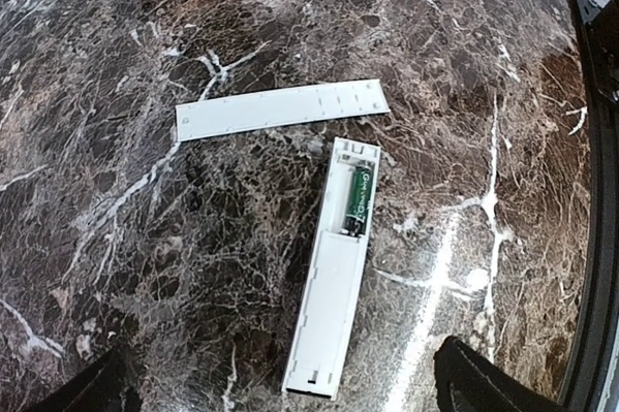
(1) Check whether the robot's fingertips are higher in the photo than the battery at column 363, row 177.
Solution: no
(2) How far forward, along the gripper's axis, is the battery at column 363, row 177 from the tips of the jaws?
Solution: 4.9in
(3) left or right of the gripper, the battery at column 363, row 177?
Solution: right
